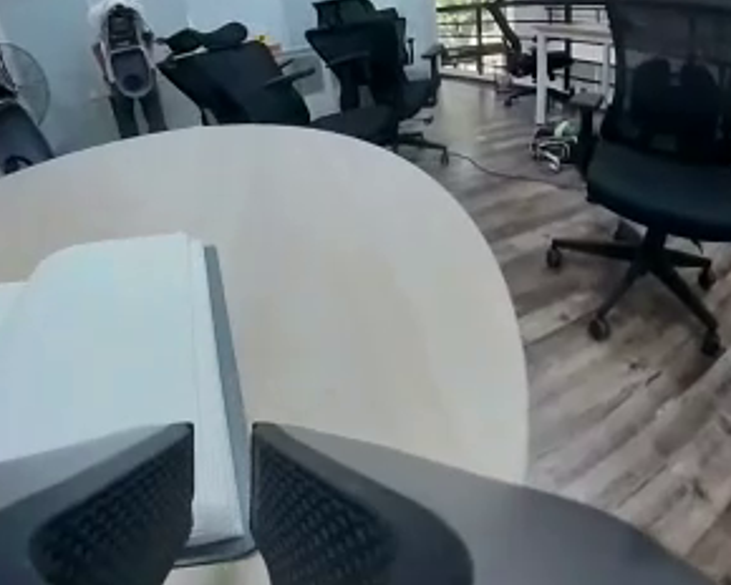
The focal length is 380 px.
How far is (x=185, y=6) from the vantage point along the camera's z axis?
10.161 ft

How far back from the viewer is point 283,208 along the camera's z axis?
351 millimetres

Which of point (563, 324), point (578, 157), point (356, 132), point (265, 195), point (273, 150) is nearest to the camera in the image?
point (265, 195)

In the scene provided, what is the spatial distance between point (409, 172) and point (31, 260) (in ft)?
1.331

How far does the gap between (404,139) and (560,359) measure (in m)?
1.741

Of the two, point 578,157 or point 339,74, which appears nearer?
point 339,74

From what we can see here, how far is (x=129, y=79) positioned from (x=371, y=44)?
2.079 metres

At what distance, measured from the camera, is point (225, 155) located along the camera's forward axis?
1.574 feet

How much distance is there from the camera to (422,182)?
38.6 cm

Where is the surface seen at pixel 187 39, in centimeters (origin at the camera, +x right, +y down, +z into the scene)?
(-85.3, -133.9, 156.7)

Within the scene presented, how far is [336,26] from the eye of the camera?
1.595 meters

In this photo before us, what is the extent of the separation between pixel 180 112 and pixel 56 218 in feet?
13.918

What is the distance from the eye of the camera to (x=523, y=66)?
3.266 meters

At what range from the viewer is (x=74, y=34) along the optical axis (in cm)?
267.1

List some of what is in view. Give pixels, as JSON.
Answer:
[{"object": "notebook", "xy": [59, 346]}, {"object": "black mesh office chair", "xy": [684, 81]}]

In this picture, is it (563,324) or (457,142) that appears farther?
(457,142)

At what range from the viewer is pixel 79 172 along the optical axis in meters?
0.477

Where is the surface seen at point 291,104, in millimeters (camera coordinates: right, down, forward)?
(-320, -908, 1686)
